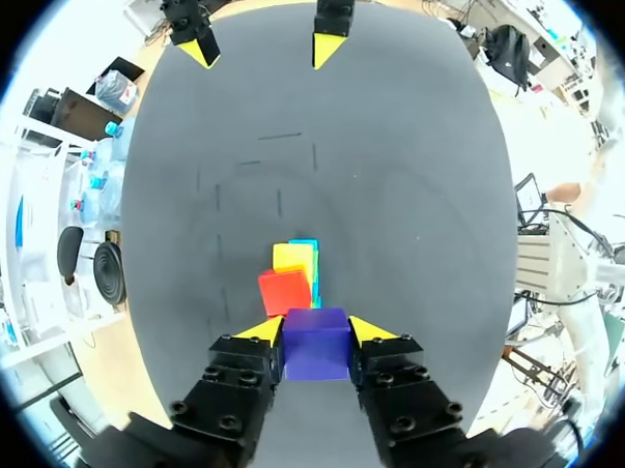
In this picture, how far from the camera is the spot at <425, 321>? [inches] 10.0in
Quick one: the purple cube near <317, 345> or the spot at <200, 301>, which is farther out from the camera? The spot at <200, 301>
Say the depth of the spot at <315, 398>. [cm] 25.9cm
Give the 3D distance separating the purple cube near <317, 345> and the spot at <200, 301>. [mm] 240mm
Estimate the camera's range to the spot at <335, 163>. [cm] 26.1cm
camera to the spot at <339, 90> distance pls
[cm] 26.2cm
